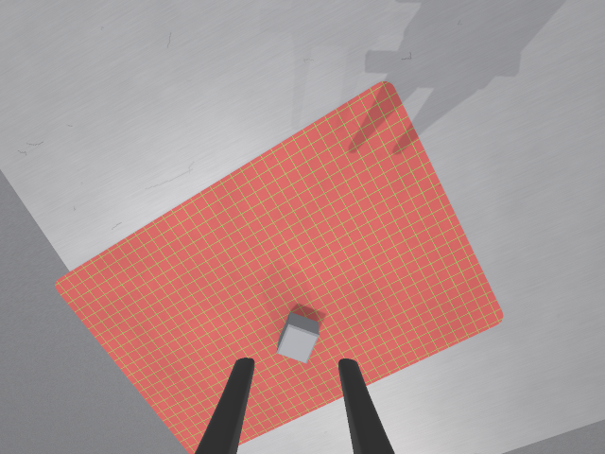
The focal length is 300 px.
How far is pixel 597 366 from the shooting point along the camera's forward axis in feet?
0.904

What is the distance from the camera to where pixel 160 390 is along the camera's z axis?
0.289 meters

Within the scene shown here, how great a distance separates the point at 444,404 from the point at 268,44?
0.350m

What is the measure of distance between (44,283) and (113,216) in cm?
136.3

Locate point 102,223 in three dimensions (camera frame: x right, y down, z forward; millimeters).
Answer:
(-170, -3, 254)

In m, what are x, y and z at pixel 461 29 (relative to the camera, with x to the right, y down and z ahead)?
(0.114, -0.142, 0.216)

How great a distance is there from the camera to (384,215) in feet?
0.809

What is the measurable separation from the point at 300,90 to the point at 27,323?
5.452ft

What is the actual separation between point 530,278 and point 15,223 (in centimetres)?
162.3

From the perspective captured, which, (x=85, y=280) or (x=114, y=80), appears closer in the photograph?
(x=114, y=80)

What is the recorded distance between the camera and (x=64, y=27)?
0.221m

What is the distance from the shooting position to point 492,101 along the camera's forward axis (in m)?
0.227

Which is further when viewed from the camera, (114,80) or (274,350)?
(274,350)

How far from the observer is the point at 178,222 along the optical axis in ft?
0.825

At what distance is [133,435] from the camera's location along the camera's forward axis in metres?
1.404

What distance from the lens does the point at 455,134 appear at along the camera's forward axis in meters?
0.233
